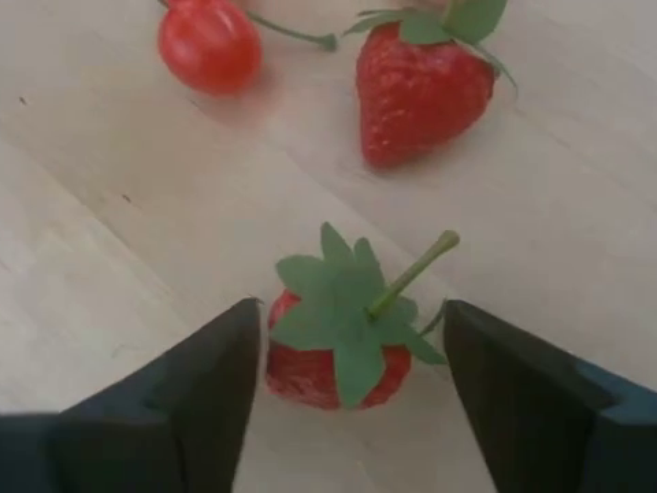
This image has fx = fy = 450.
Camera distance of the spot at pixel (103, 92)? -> About 13.0cm from the camera.
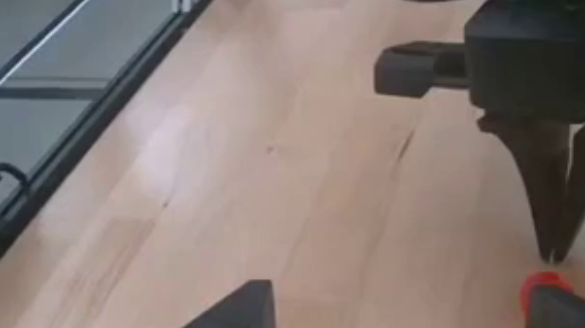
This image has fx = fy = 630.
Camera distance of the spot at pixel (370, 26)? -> About 53.3cm from the camera.
